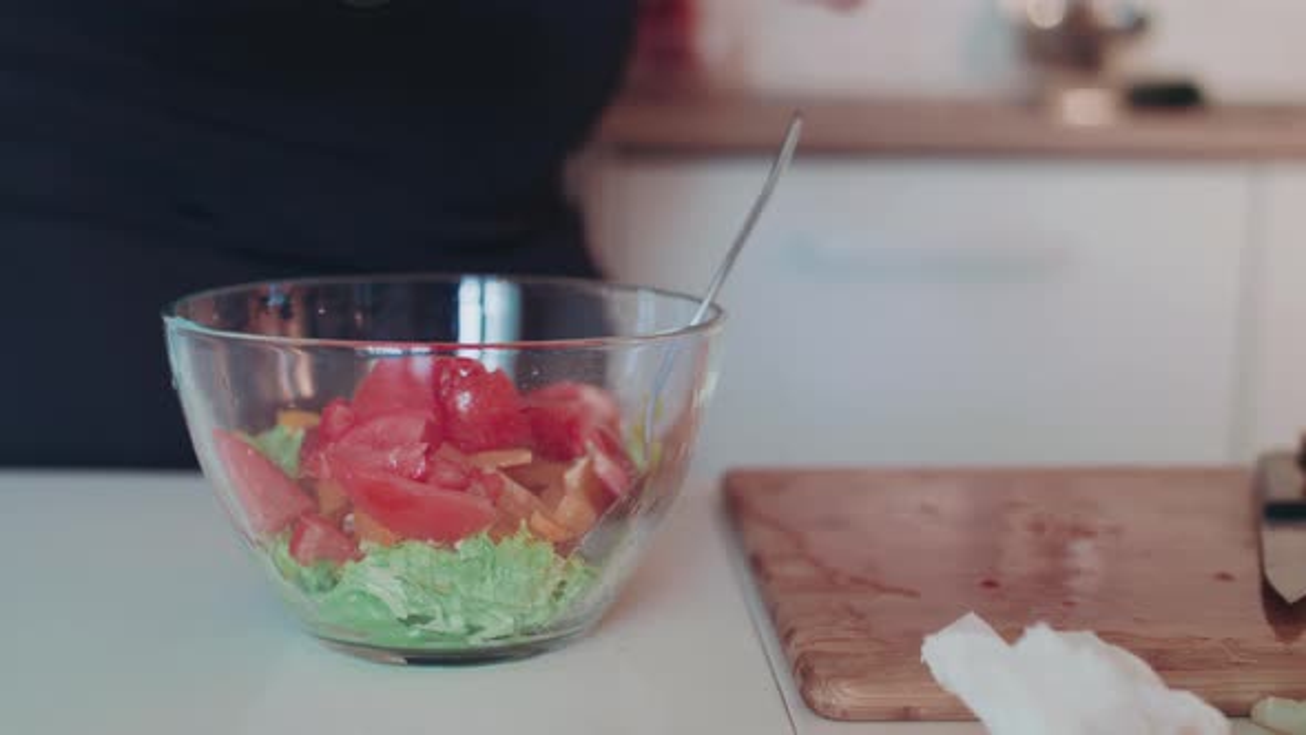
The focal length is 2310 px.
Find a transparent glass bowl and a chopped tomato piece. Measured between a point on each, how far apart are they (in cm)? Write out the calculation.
Transparent glass bowl: at (443, 446), depth ≈ 95.8 cm
Chopped tomato piece: at (417, 505), depth ≈ 93.3 cm
Gap across the image ≈ 2.5 cm
Depth gap = 95.8 - 93.3 = 2.5 cm
Distance = √(gap across the image² + depth gap²) = √(2.5² + 2.5²) = 3.5 cm
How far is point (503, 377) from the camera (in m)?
0.939
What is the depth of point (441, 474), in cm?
94.1
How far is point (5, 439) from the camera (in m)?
1.415
